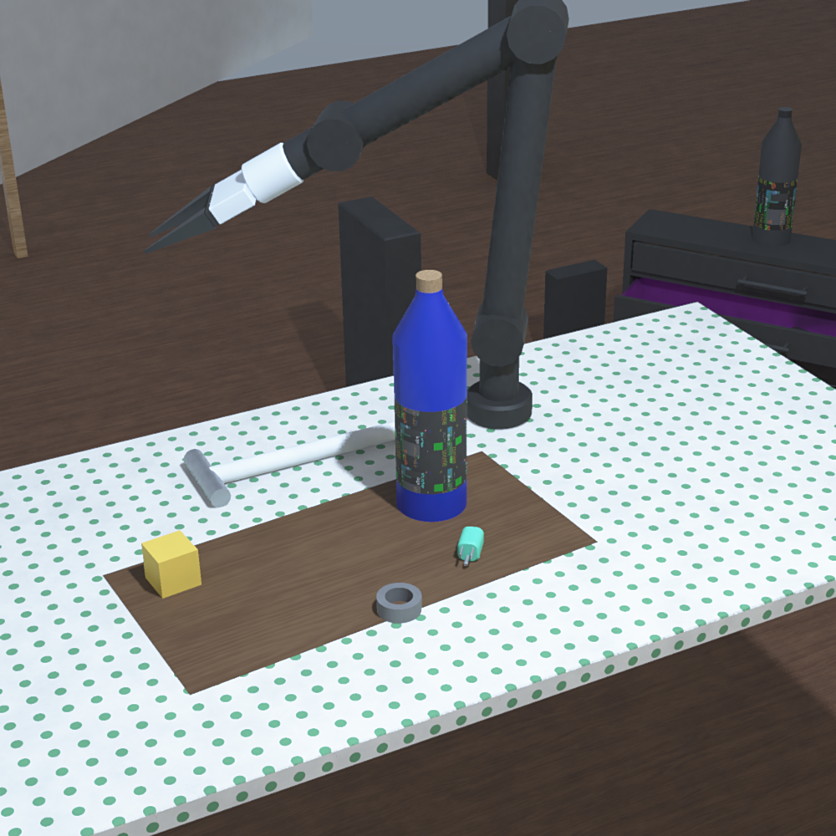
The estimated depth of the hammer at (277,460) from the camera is 1.94 m.
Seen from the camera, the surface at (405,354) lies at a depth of 1.74 m.
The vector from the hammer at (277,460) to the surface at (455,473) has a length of 0.26 m.
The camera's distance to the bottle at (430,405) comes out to 1.76 m.
